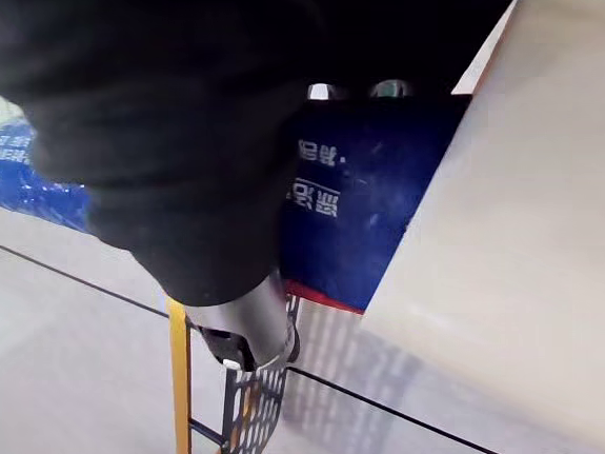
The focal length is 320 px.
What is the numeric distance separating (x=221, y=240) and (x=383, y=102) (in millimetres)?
50

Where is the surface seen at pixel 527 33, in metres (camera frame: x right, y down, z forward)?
(0.039, -0.034, 0.057)

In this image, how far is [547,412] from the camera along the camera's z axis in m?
0.06

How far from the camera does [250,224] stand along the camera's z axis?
0.233ft

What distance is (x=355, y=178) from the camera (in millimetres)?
77

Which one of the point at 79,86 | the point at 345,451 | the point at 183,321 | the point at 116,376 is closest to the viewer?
the point at 79,86

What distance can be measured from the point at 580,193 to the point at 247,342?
0.08 metres

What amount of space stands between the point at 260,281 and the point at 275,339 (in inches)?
0.88

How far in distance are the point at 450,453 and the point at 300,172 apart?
1.207ft

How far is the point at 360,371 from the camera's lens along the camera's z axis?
32.1 cm

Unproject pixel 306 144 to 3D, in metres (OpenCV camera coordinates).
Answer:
(0.001, -0.020, 0.080)

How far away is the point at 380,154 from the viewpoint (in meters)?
0.07

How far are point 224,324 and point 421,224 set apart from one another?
54 mm

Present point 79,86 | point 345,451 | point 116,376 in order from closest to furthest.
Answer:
point 79,86 → point 345,451 → point 116,376

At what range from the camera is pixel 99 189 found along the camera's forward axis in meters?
0.06

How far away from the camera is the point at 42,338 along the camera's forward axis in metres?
0.57

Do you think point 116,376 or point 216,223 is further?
point 116,376

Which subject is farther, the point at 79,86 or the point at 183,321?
the point at 183,321

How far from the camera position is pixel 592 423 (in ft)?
0.18

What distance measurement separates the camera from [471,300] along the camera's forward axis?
0.198 ft

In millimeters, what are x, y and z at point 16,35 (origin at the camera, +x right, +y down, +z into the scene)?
(-39, -26, 43)

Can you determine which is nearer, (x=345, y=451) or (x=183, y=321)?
(x=183, y=321)

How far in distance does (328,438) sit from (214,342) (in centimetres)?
37.3
